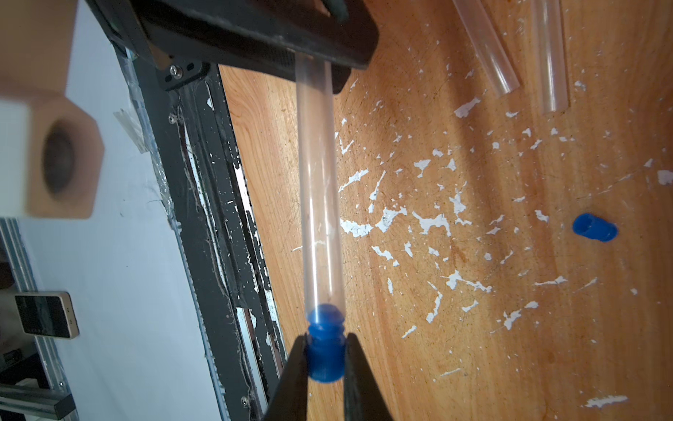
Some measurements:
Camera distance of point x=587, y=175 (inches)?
7.7 inches
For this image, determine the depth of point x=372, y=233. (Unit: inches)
9.8 inches
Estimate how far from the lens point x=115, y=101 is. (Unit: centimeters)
31.4 centimeters
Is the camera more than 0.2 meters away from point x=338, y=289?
no
